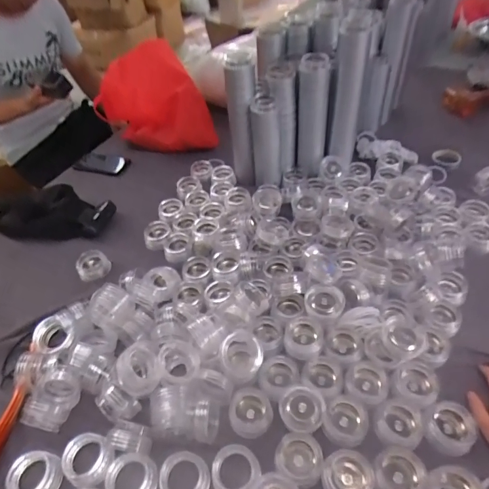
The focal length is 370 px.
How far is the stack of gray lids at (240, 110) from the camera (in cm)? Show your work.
Edges: (240, 51), (239, 182)
Physical size: about 30.6 cm
Size in pixels = sqrt((240 - 239)^2 + (182 - 51)^2) = 131 px
Depth = focal length * physical size / size in pixels = 370 * 30.6 / 131 = 86.4 cm
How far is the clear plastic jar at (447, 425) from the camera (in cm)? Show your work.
Edges: (450, 401), (450, 456)
Physical size: about 7.5 cm
Size in pixels = 456 - 401 = 55 px
Depth = focal length * physical size / size in pixels = 370 * 7.5 / 55 = 50.5 cm
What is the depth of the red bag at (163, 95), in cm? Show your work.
Edges: (142, 42), (209, 149)
Physical size: about 36.1 cm
Size in pixels = sqrt((209 - 142)^2 + (149 - 42)^2) = 126 px
Depth = focal length * physical size / size in pixels = 370 * 36.1 / 126 = 106.0 cm
